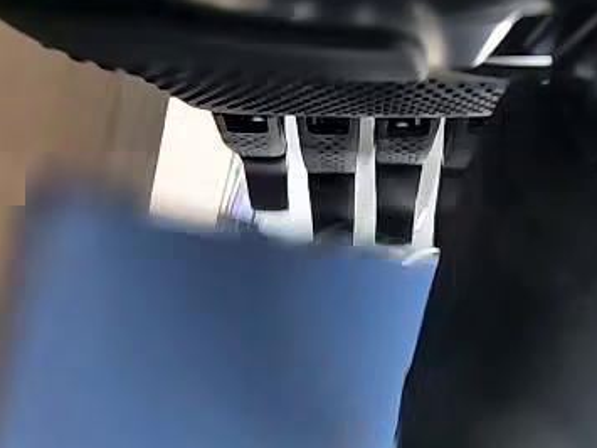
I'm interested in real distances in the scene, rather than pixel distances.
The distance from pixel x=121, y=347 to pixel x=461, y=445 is 10.7 cm.
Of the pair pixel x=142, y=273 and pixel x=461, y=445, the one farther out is pixel x=142, y=273.
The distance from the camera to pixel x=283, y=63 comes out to 5.7 cm.
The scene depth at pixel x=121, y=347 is 13.9 cm.
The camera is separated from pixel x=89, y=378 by 14.0 cm.
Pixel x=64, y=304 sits 14.1 cm from the camera.
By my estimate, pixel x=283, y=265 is 13.2 cm from the camera.
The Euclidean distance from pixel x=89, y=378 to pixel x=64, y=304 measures 2.1 cm.
